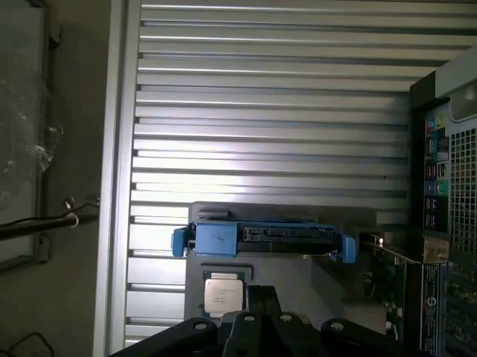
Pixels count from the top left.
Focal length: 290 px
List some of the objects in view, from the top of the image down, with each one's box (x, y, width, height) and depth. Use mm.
1. clear plastic bag: [0, 53, 63, 156]; 1063 mm
2. blue hard drive caddy: [172, 219, 184, 44]; 183 mm

